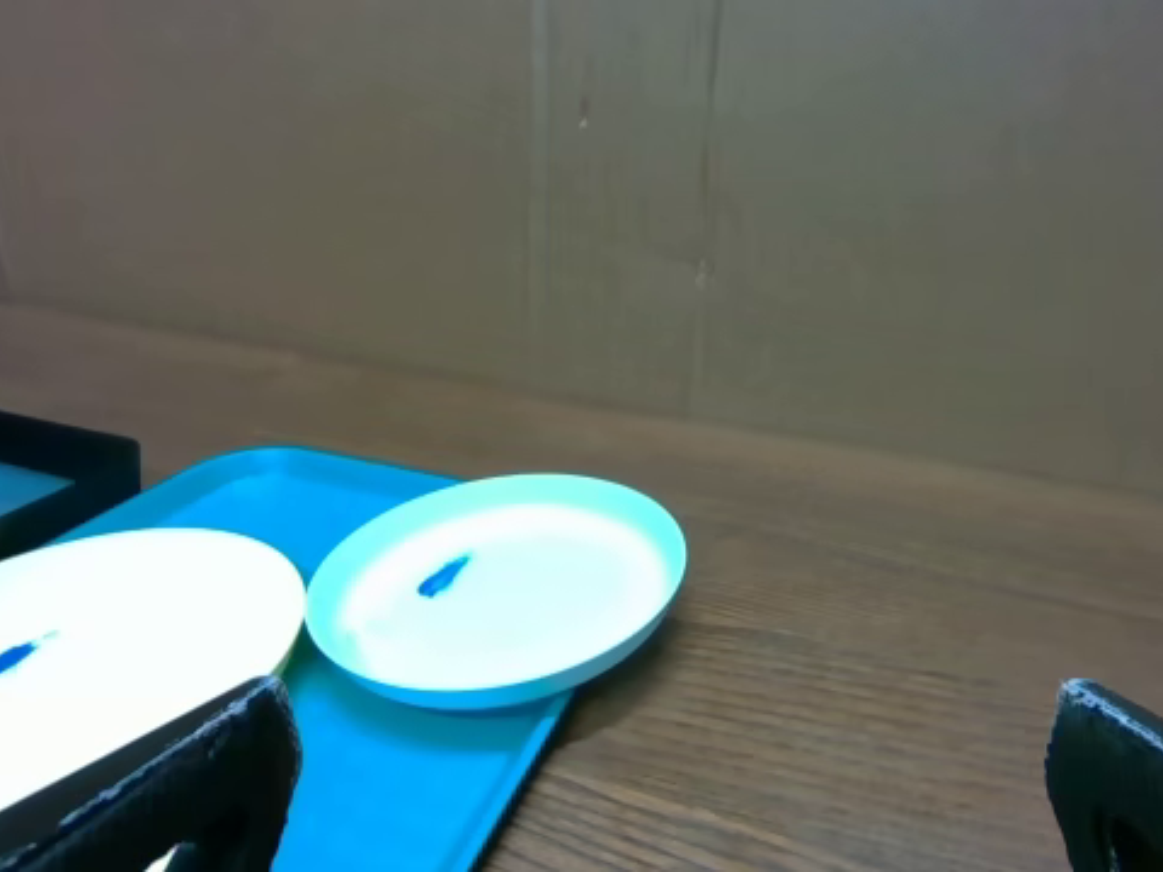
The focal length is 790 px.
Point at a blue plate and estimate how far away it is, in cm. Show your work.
Pixel: (500, 589)
Endpoints: (308, 592), (677, 592)
Size in pixels = 677 - 308 = 369 px
Actual size ≈ 18.0 cm
Depth = focal length × actual size / size in pixels = 790 × 18.0 / 369 = 38.5 cm
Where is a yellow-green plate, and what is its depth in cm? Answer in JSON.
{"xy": [71, 635], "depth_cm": 36.8}
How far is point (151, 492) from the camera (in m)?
0.463
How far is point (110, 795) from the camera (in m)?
0.065
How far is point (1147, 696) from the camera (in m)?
0.377
